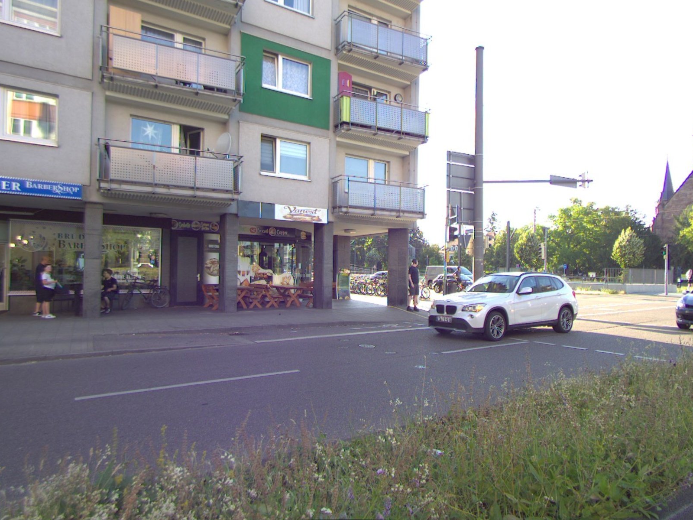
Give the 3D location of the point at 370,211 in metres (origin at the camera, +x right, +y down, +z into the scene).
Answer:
(0.87, -1.72, 15.65)

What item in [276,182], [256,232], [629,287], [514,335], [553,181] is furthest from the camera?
[629,287]

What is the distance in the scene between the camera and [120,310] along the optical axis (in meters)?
12.9

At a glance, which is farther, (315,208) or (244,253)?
(244,253)

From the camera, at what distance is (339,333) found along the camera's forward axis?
33.4 feet

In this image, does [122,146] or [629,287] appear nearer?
[122,146]

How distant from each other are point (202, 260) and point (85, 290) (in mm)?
4743

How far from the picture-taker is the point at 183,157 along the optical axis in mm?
12539

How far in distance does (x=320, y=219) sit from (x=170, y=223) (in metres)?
5.41

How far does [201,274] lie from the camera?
15970 millimetres

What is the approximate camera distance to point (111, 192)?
11879 mm

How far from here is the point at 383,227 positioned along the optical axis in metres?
18.9

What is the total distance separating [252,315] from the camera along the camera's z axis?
1245cm

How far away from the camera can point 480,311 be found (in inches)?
384

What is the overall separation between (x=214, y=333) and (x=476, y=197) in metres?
14.0

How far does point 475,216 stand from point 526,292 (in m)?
9.82

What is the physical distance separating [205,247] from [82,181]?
5142 millimetres

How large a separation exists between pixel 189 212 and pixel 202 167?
2793 mm

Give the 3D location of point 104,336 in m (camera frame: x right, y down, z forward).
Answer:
(-5.11, 1.54, 9.00)

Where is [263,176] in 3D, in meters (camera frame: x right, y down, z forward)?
(-2.78, -2.67, 14.22)

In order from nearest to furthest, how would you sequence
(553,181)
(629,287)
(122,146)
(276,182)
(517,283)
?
(517,283) → (122,146) → (276,182) → (553,181) → (629,287)

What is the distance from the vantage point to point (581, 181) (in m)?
23.7

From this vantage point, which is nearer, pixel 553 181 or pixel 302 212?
pixel 302 212
